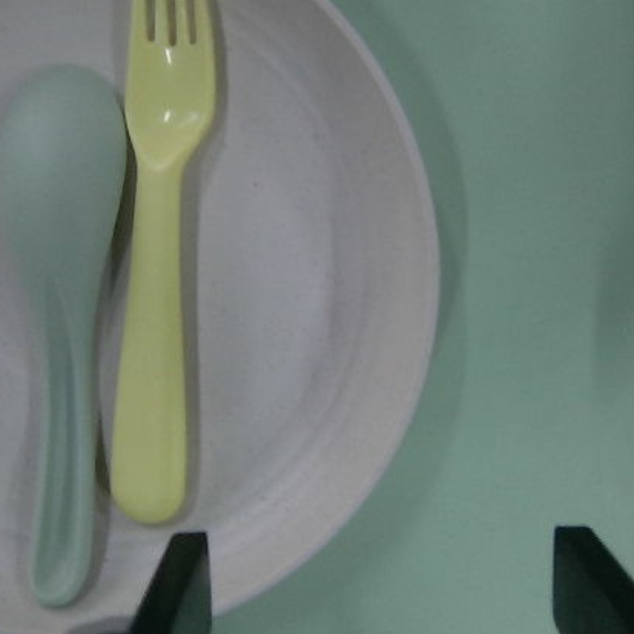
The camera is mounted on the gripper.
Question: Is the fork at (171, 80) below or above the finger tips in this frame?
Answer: In the frame, the fork at (171, 80) is above the finger tips.

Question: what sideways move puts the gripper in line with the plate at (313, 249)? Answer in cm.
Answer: From here, 1.6 cm left.

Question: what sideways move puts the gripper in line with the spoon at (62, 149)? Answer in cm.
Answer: From here, 8.4 cm left.

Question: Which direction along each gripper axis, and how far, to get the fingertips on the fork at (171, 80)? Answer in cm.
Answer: It's 5.5 cm left, 11.5 cm up and 4.9 cm forward in the gripper's frame.

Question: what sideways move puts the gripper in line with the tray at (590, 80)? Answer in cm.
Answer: From here, 6.6 cm right.

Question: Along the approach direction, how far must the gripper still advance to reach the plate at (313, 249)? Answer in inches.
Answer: Approximately 2.3 in.

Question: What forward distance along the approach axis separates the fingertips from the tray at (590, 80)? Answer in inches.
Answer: Something like 2.5 in.

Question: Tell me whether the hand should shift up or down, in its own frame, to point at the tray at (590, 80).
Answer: To aim directly at the tray at (590, 80), the end effector must shift, in its own frame, up.

